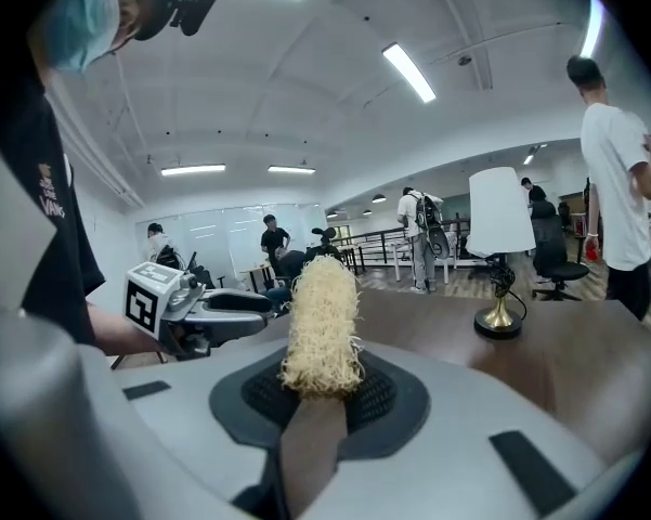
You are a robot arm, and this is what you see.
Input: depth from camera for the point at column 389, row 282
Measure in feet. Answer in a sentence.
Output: The depth is 9.5 ft.
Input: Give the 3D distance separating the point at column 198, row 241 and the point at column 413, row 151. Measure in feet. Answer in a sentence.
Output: They're about 17.6 ft apart.
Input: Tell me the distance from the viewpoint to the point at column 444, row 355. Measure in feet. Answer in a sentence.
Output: It's about 0.9 ft away.
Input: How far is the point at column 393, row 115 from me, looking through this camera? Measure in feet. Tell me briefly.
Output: 9.3 ft or so.
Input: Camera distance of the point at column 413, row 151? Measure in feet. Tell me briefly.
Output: Around 9.6 ft.
